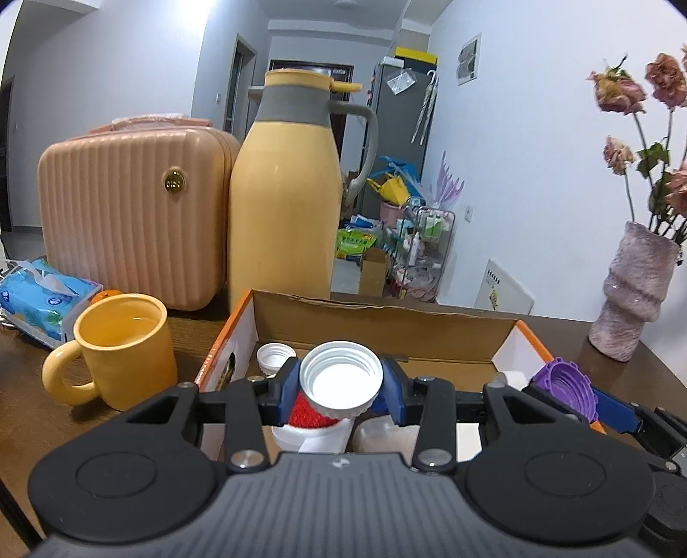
farther from viewpoint the white screw cap seen at <341, 378> vs point <434, 202>: Point <434, 202>
pixel of the open cardboard box: <387, 318>
more distant of point <250, 63> / point <454, 297>: Point <250, 63>
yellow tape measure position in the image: No yellow tape measure in view
